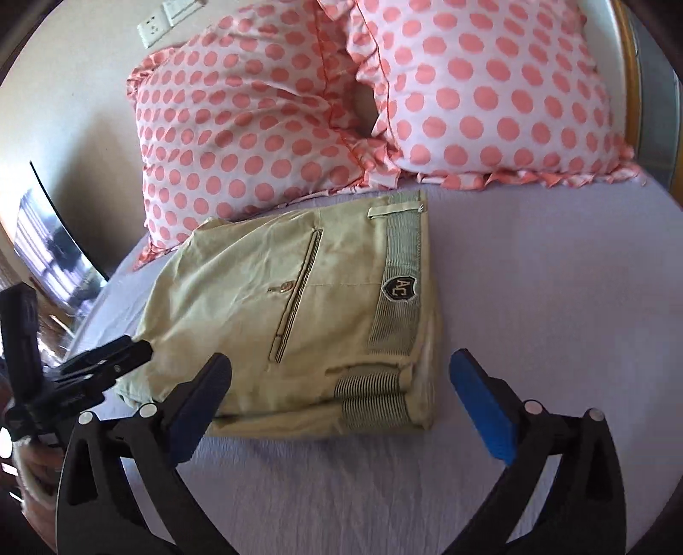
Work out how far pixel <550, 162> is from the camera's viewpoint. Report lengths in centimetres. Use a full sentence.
Measured from the camera, pixel <550, 162> is 22.1cm away.
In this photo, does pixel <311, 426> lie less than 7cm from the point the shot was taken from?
no
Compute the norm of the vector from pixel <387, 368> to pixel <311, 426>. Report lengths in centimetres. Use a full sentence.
Between pixel <387, 368> and pixel <311, 426>, the distance is 4.8cm.
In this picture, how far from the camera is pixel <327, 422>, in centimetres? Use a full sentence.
Pixel <327, 422> appears at a camera distance of 11.4cm.
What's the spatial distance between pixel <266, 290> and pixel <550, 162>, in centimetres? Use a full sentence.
distance from pixel <266, 290> to pixel <550, 162> is roughly 35.2cm
